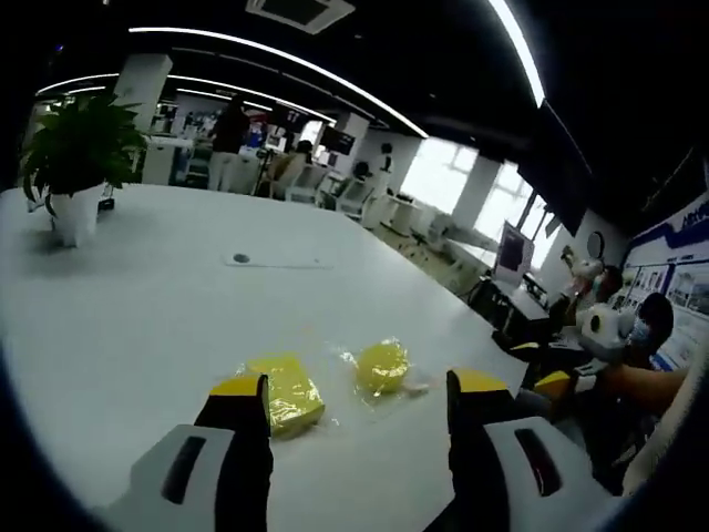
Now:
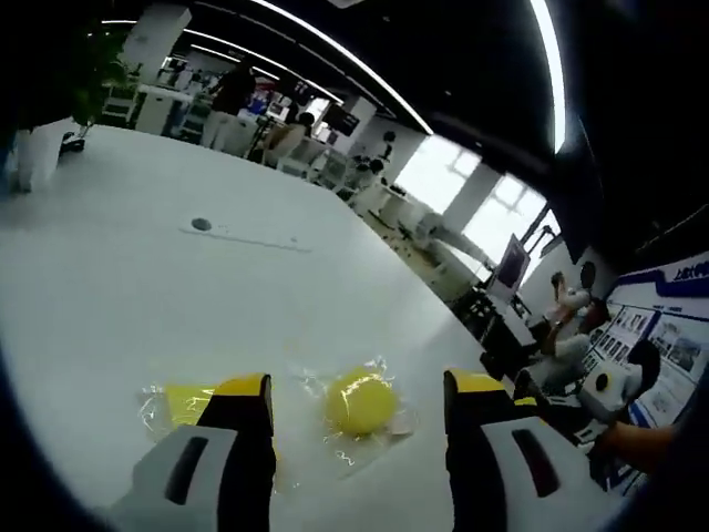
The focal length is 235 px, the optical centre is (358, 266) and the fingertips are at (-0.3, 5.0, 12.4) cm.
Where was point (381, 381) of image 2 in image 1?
[397, 354]
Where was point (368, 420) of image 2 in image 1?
[389, 381]
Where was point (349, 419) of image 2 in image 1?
[374, 380]
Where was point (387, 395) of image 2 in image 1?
[403, 363]
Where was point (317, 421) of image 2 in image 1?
[350, 384]
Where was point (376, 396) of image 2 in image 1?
[394, 364]
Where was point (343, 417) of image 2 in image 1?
[370, 379]
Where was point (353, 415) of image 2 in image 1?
[377, 377]
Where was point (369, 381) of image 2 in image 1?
[386, 352]
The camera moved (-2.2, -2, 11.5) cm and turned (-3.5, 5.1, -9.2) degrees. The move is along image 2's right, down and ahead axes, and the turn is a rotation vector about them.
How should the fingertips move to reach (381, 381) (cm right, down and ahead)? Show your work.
Same point in image 1: (397, 354)
Lens distortion: too large to triangulate
Estimated depth ≈ 26.3 cm
Right of the camera ≈ 2.8 cm
Down from the camera ≈ 14.2 cm
From the fingertips = (right, down, depth) - fingertips = (2.8, 14.2, 26.3) - (-0.3, 5.0, 12.4) = (3.1, 9.2, 13.9) cm
Between the fingers? no
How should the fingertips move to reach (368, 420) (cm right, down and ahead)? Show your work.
Same point in image 1: (389, 381)
Lens distortion: too large to triangulate
Estimated depth ≈ 21.1 cm
Right of the camera ≈ 1.0 cm
Down from the camera ≈ 16.5 cm
From the fingertips = (right, down, depth) - fingertips = (1.0, 16.5, 21.1) - (-0.3, 5.0, 12.4) = (1.3, 11.5, 8.7) cm
Between the fingers? no
